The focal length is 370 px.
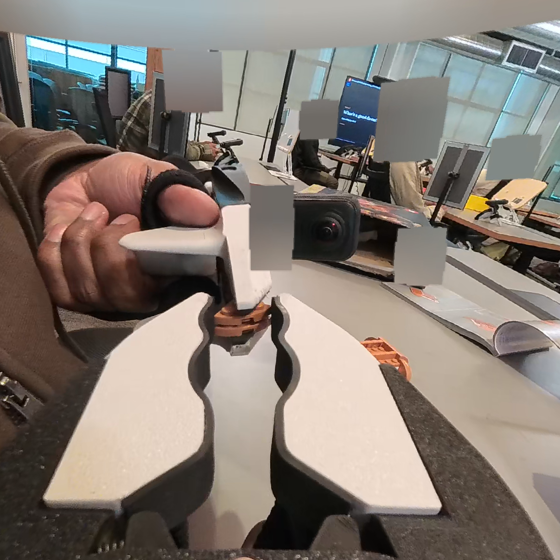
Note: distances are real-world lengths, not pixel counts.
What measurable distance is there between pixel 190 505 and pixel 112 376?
0.04m

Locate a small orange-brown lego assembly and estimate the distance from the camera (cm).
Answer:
(235, 323), 13.0 cm

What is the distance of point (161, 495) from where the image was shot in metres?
0.06

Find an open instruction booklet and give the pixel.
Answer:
(498, 325)

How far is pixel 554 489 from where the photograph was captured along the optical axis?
0.27 m

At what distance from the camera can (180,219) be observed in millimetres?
179

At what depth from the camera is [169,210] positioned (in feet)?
0.60

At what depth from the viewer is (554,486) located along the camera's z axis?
0.886 feet

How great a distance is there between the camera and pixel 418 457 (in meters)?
0.07

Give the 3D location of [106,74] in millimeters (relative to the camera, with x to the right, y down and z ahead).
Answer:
(-1158, -1325, 2521)

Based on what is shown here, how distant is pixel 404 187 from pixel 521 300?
1.67 metres

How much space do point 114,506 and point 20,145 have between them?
0.27 metres

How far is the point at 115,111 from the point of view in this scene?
260.2 centimetres

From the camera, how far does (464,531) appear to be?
0.06 meters

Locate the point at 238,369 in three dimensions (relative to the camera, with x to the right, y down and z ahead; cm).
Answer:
(-3.6, 7.6, 30.4)
